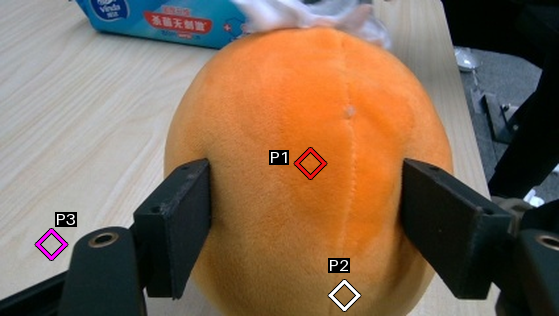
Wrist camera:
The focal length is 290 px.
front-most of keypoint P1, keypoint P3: Keypoint P1.
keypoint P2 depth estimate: 7.7 centimetres.
